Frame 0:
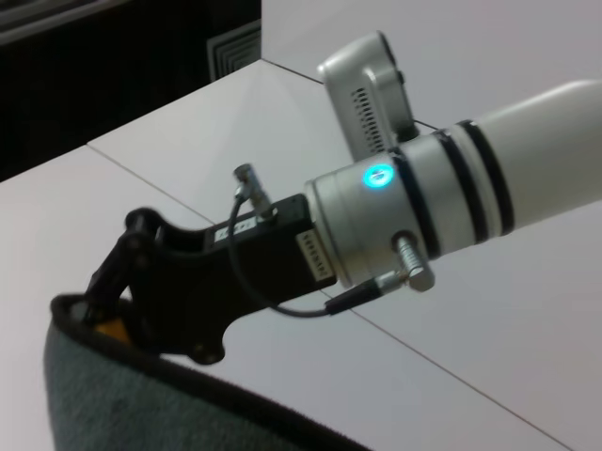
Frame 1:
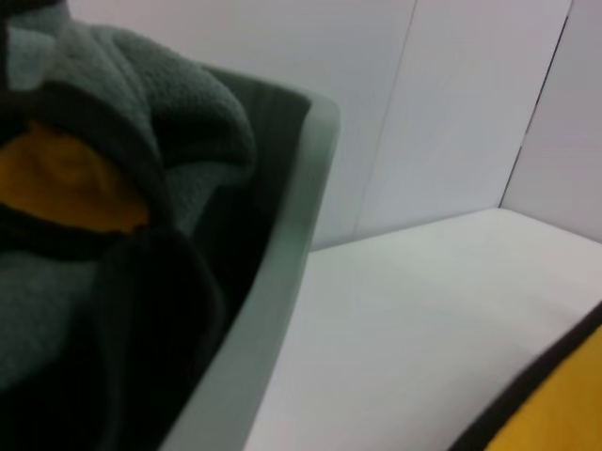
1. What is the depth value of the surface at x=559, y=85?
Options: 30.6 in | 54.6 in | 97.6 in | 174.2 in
30.6 in
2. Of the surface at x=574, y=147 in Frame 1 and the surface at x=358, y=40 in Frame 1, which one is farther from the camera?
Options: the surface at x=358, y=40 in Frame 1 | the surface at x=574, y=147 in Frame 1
the surface at x=574, y=147 in Frame 1
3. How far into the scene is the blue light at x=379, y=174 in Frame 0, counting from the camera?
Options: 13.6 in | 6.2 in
6.2 in
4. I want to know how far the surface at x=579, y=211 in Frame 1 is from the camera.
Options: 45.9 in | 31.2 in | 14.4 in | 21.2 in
31.2 in
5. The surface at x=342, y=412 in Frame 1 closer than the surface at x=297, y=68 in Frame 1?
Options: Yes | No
Yes
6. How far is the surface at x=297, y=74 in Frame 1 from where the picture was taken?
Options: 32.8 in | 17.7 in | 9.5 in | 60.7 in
17.7 in
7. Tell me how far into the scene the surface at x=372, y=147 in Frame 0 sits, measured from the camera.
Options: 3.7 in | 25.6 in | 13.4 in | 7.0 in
7.0 in
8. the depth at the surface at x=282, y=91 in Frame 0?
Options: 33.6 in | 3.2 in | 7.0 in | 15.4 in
33.6 in
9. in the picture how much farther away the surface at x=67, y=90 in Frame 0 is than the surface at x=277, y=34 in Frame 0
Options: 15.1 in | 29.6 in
29.6 in
